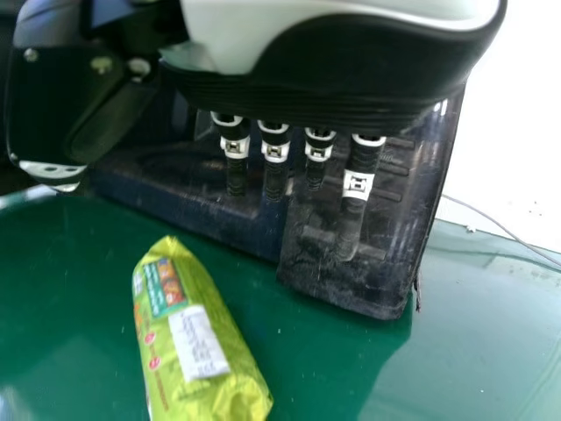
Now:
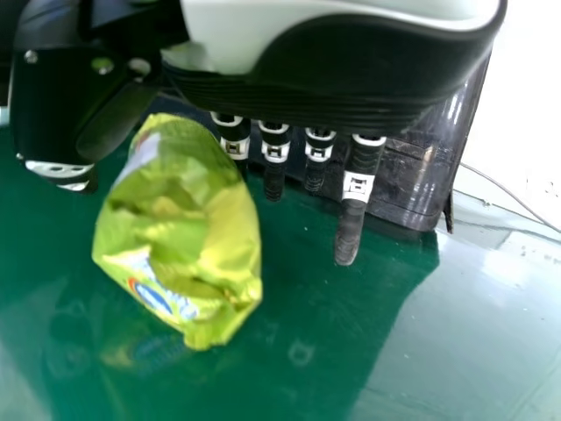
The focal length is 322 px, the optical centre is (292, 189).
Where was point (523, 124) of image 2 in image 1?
[503, 149]
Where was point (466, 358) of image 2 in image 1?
out of view
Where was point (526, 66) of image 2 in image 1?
[504, 90]
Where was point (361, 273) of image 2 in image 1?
[327, 385]
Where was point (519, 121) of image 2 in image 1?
[499, 147]
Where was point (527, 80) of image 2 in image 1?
[505, 104]
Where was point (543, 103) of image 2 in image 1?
[523, 125]
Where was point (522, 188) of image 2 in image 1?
[505, 212]
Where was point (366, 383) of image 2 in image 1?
out of view
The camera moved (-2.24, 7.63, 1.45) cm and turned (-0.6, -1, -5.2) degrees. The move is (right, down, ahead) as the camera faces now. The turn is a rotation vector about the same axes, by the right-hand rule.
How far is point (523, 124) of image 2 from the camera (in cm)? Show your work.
Match in image 1: (503, 149)
Lens distortion: too large to triangulate
Depth by eye ~ 48.5 cm
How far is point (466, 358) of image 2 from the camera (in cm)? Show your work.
Match in image 1: out of view, so can't triangulate
Depth by eye ~ 10.6 cm
